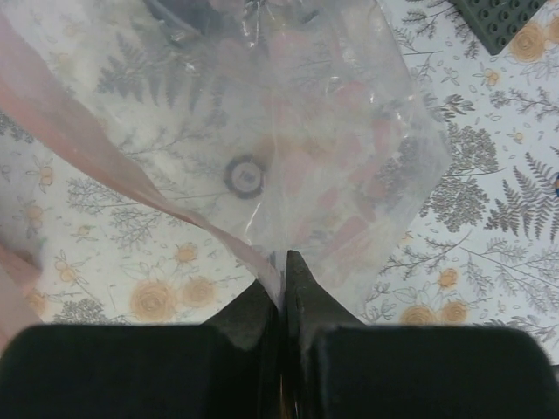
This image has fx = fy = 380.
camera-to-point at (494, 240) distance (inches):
15.1
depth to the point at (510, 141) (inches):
14.8
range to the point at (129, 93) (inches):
12.9
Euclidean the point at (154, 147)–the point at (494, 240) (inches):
13.7
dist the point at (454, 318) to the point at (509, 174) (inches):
6.3
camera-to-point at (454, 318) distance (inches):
15.2
